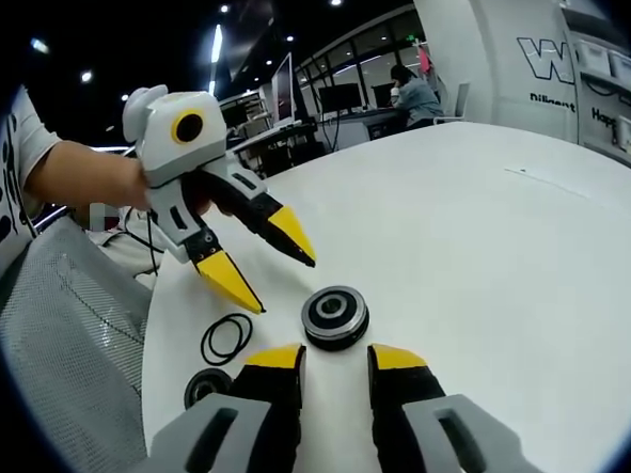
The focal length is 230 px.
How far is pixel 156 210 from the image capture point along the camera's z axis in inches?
5.40

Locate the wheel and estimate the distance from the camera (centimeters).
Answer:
(335, 315), 12.9 centimeters

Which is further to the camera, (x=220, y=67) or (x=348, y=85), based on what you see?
(x=220, y=67)

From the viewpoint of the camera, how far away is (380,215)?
255mm

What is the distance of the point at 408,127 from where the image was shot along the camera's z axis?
5.952 ft

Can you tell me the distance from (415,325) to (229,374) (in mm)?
132

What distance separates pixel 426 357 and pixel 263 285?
0.152 metres

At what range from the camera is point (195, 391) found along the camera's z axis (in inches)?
3.92

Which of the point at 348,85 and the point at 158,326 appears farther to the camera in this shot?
the point at 348,85

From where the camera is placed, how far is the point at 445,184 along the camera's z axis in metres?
0.280

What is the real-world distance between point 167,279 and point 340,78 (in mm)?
4761

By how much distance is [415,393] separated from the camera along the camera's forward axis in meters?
0.061

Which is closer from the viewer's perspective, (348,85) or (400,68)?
(400,68)

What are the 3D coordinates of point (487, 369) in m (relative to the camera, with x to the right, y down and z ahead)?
(0.094, 0.074, 0.080)

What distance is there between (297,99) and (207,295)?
2.223ft

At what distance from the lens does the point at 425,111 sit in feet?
5.360

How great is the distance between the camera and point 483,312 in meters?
0.112

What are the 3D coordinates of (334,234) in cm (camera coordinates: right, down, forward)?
(2.1, -0.2, 24.6)
